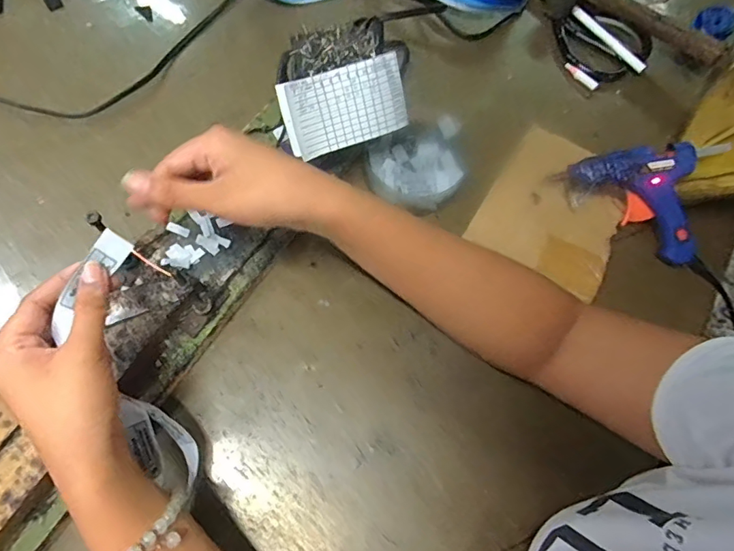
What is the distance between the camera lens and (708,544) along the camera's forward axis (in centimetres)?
22.3

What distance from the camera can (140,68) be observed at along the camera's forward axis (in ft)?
1.68

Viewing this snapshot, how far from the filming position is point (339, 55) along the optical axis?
391 mm

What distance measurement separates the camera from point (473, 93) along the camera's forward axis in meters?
0.53

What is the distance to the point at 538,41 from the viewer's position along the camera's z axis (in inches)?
22.68

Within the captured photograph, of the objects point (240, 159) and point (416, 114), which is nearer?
point (240, 159)

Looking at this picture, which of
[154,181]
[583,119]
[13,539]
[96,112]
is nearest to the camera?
[154,181]

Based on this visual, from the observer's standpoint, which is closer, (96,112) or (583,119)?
(96,112)

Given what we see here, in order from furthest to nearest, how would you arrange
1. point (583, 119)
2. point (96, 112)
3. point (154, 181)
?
point (583, 119)
point (96, 112)
point (154, 181)

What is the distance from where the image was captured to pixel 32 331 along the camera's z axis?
10.71 inches

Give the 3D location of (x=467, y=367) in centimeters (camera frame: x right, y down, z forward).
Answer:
(8.4, 7.8, 41.2)

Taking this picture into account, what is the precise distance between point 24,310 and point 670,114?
0.63 m

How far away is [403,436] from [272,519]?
0.393 ft

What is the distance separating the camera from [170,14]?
55.3 cm

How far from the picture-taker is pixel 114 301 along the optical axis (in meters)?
0.37

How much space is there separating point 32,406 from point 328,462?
21.3cm

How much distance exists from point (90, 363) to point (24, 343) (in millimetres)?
39

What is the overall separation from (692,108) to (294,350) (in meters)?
0.49

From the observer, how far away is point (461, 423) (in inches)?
15.61

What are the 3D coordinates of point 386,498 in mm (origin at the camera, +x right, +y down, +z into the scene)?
(14, 174, 375)

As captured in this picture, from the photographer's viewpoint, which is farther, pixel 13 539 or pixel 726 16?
pixel 726 16

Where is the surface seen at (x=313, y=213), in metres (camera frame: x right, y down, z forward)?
(-0.034, -0.039, 0.302)

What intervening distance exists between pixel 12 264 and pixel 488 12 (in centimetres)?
56.2
